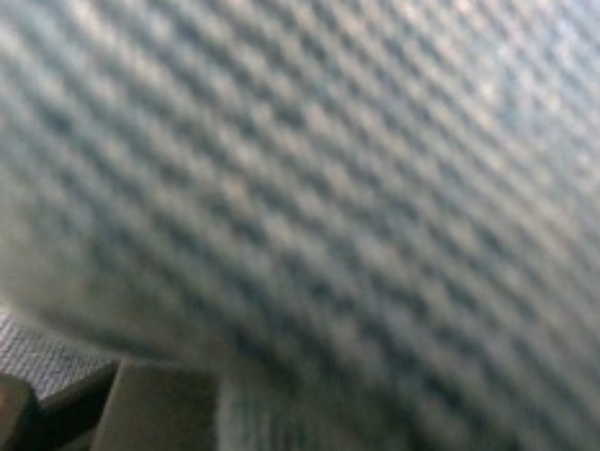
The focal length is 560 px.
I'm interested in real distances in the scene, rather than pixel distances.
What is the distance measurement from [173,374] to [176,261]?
0.064ft

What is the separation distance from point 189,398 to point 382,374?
0.025 m

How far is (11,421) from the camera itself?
65 millimetres

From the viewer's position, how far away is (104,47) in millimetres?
56

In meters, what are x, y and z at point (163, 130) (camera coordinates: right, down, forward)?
(-0.013, -0.009, 0.056)

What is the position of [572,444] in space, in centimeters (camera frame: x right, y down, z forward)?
(2.7, 2.2, 5.3)

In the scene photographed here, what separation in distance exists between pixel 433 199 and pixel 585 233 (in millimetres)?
17

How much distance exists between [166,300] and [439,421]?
0.098 ft

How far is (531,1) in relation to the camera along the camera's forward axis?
62 mm

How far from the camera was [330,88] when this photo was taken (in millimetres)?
57

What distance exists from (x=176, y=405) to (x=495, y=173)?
4.4cm

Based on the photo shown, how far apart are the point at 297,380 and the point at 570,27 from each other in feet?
0.163

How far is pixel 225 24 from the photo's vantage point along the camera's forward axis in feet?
0.181

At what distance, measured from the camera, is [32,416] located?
67mm

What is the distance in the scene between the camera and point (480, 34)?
2.37 inches

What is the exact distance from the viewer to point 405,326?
0.054 m

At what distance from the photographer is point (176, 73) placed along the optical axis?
55mm

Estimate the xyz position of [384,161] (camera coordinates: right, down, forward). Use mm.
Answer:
(9, -6, 56)
